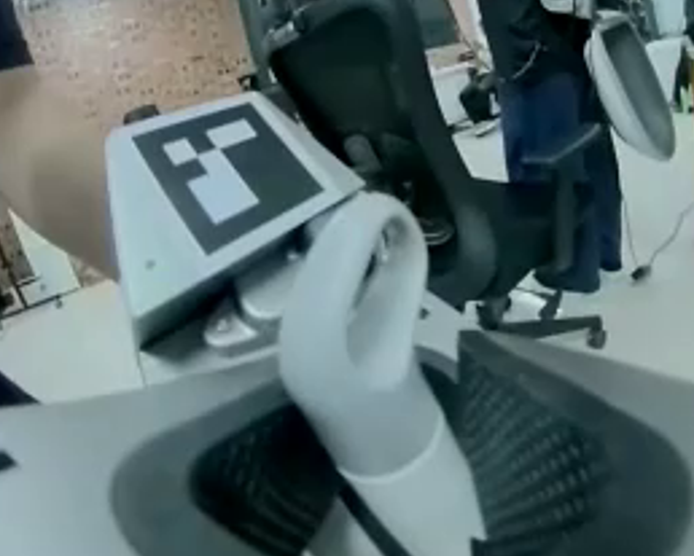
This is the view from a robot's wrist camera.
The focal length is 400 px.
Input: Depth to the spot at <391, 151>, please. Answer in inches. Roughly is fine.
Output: That's 31 inches.
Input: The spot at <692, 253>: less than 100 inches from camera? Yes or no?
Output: Yes
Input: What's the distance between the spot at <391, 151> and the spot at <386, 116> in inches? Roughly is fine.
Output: I'd say 4 inches.
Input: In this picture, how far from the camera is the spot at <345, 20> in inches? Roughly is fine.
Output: The camera is 22 inches from the spot at <345, 20>.
